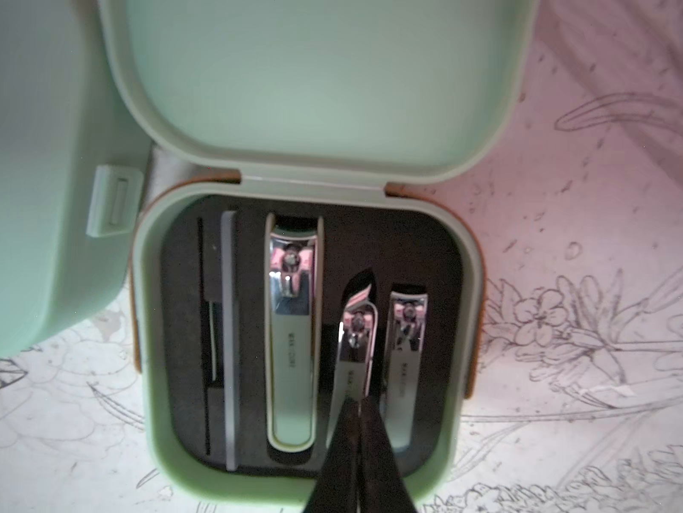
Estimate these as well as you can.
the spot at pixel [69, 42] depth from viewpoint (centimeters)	7.3
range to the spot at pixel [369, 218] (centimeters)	8.9
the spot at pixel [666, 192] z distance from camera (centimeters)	9.6
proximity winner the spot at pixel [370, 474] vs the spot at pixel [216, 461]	spot at pixel [370, 474]
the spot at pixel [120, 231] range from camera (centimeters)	9.9
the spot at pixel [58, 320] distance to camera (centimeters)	9.3
